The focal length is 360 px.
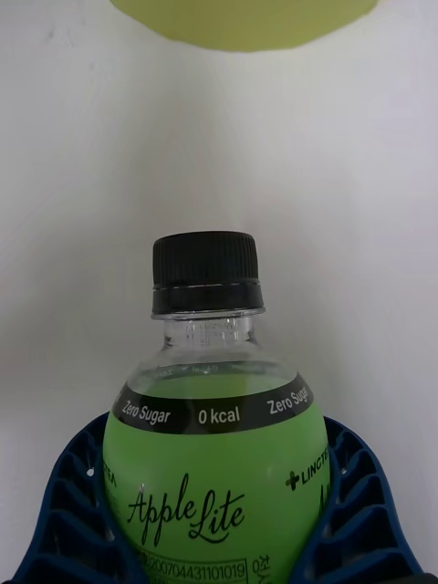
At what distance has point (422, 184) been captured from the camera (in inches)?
5.70

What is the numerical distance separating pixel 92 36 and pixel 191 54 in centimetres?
4.1

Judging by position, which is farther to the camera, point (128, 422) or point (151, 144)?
point (151, 144)

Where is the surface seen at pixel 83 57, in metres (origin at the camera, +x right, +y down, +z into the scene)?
(-0.055, -0.097, 0.146)

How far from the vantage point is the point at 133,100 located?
0.146 metres

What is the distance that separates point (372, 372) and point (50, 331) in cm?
13.0

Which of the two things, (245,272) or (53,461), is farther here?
(53,461)

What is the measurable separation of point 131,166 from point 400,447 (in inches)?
6.16

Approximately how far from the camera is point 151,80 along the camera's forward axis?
0.478 feet

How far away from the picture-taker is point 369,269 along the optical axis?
0.144 meters

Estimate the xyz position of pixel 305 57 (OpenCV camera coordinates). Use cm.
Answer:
(3.6, -9.7, 14.6)

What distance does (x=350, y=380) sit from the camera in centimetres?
14.3

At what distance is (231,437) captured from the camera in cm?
8.3

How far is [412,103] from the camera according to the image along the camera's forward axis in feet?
0.478

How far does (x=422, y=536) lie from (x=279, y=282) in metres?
0.116

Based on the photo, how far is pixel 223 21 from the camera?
0.450 ft

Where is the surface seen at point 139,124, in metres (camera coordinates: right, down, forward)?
(-0.032, -0.069, 0.145)

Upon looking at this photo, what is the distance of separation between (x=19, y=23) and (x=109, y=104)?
5.0 cm

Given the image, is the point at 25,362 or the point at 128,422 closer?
the point at 128,422

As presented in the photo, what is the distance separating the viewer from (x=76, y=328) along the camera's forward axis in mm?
143

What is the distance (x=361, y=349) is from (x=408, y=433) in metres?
0.039
